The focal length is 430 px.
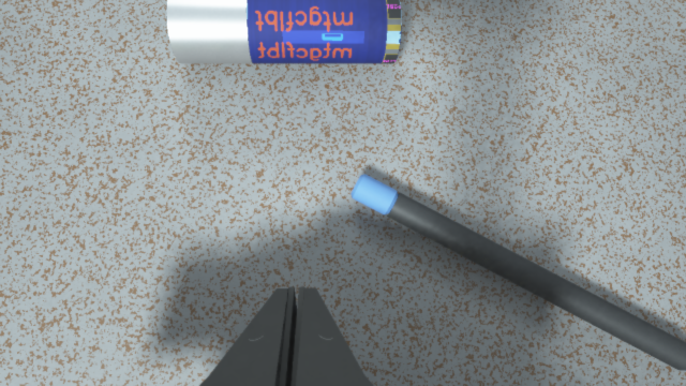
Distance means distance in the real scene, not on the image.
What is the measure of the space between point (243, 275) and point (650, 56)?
0.164 meters

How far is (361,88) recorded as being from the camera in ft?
0.484

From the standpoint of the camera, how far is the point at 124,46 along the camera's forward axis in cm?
14.5

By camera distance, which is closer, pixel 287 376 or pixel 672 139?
pixel 287 376

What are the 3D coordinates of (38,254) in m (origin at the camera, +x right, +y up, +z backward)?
(-0.090, -0.018, -0.128)

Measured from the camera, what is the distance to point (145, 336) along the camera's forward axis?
4.91 inches

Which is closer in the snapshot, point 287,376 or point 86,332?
point 287,376

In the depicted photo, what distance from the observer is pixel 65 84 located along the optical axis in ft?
0.460

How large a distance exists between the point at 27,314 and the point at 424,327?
0.116 m

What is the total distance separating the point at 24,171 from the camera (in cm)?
13.3

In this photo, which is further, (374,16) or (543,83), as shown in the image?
(543,83)

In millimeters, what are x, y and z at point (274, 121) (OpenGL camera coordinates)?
(-23, 24, -143)

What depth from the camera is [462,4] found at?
15.8 cm

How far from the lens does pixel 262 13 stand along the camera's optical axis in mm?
128

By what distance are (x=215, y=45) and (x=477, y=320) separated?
115 millimetres

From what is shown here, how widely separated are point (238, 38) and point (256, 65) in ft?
0.059

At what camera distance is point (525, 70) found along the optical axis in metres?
0.154
